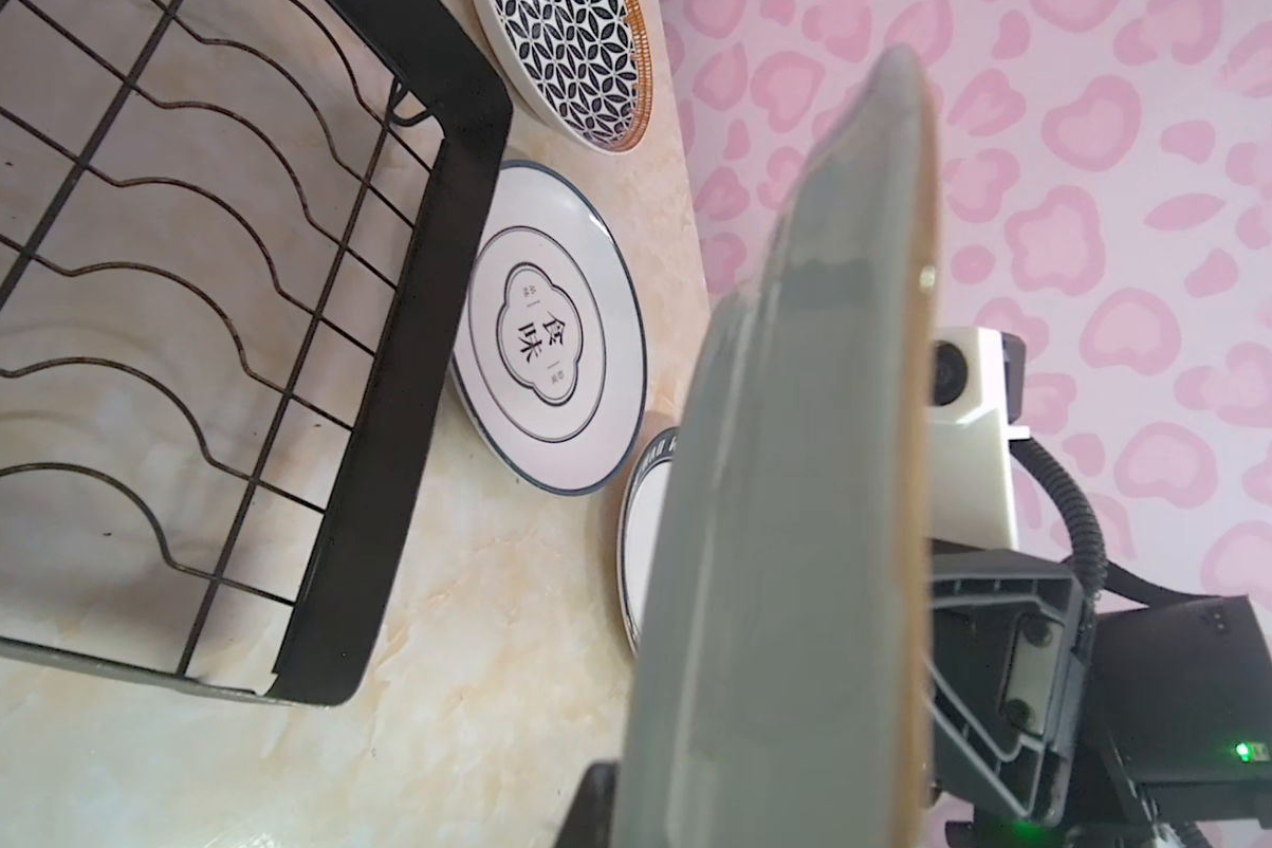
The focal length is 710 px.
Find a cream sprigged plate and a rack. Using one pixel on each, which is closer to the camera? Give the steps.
Cream sprigged plate: pixel (553, 345), depth ≈ 46.8 cm
Rack: pixel (95, 116), depth ≈ 25.0 cm
Compare the depths: 25.0 < 46.8
Answer: rack
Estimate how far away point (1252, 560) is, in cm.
57.7
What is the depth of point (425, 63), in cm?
35.0
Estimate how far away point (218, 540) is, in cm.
27.3
